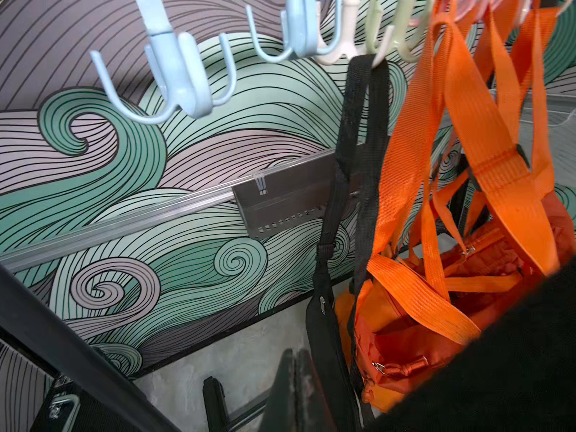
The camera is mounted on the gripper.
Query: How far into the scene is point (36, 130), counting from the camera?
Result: Around 40.3 cm.
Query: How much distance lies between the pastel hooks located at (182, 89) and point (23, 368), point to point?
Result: ~68.5 cm
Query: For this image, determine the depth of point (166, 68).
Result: About 14.8 cm from the camera.
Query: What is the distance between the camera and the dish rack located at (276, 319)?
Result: The camera can't see the dish rack from here.
